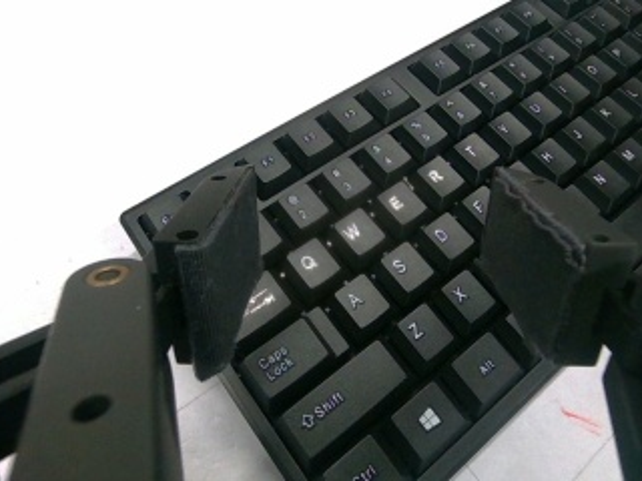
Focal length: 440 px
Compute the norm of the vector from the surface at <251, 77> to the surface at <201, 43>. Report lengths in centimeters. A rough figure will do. 3 cm
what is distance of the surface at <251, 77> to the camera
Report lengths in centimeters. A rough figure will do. 20 cm
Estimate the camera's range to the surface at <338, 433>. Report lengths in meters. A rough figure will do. 0.12 m
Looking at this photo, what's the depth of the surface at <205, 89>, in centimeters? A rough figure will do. 20 cm
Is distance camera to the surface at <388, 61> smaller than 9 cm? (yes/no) no
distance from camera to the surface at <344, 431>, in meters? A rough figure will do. 0.12 m
